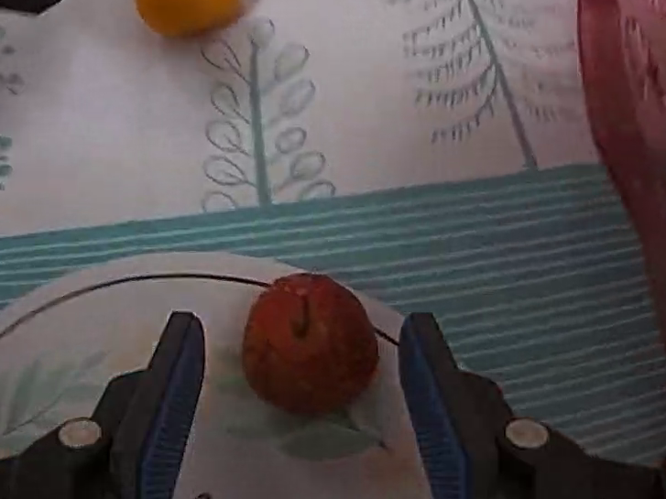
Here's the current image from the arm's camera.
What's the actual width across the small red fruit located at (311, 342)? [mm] The width of the small red fruit located at (311, 342) is 31 mm.
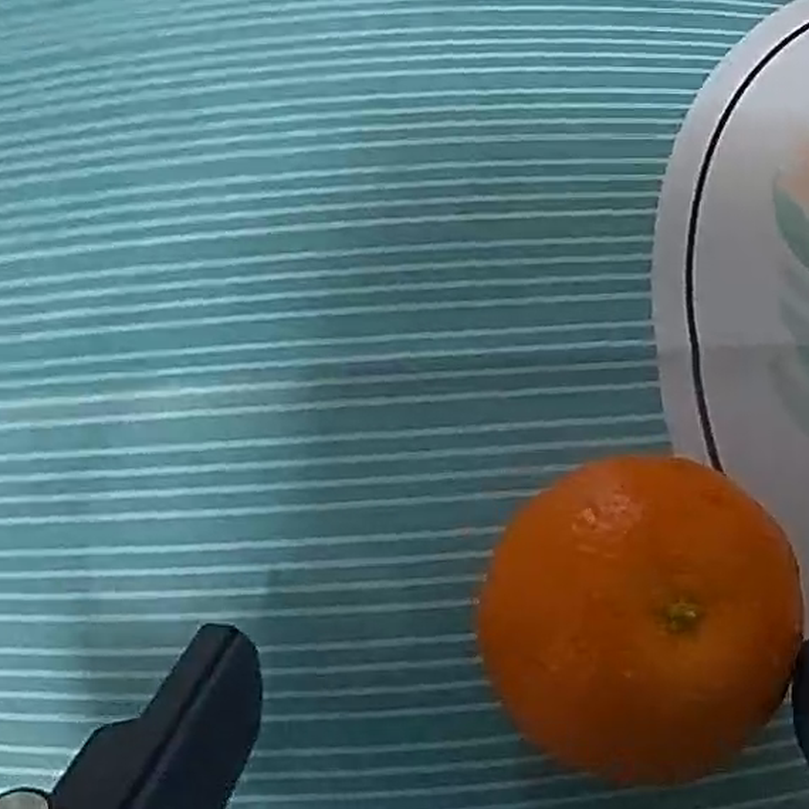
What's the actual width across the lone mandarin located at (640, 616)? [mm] The width of the lone mandarin located at (640, 616) is 42 mm.
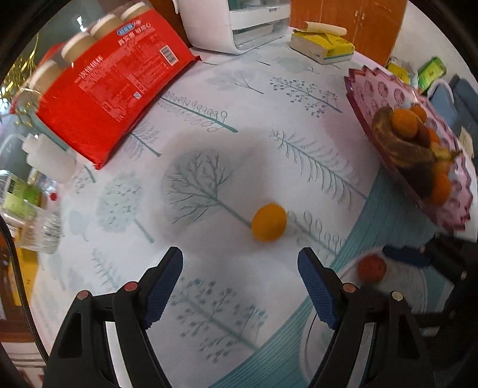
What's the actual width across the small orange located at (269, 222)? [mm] The width of the small orange located at (269, 222) is 33 mm.
